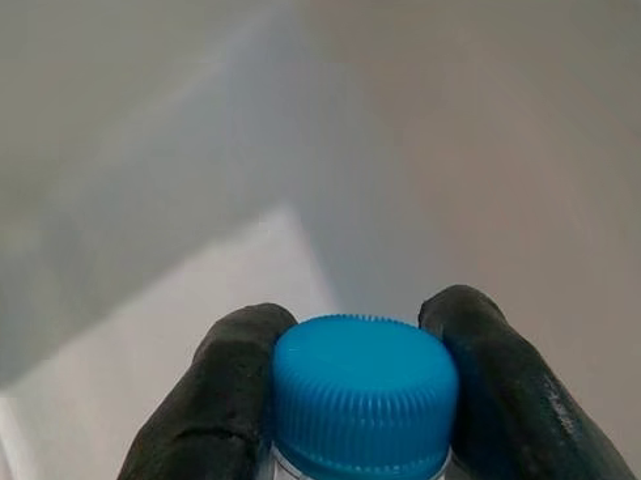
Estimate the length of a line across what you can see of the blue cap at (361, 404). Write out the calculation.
Real span ≈ 2.5 cm
Endpoints: (275, 404), (454, 404)
Span in pixels = 454 − 275 = 179 px
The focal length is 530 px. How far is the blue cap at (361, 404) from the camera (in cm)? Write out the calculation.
Depth = focal length × real span / span in pixels = 530 × 2.5 / 179 = 7.4 cm
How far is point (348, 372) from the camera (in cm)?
7.4
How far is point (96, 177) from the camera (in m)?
0.233
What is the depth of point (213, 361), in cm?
7.3
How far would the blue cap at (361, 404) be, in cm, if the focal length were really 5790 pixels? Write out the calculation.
Depth = focal length × real span / span in pixels = 5790 × 2.5 / 179 = 80.9 cm
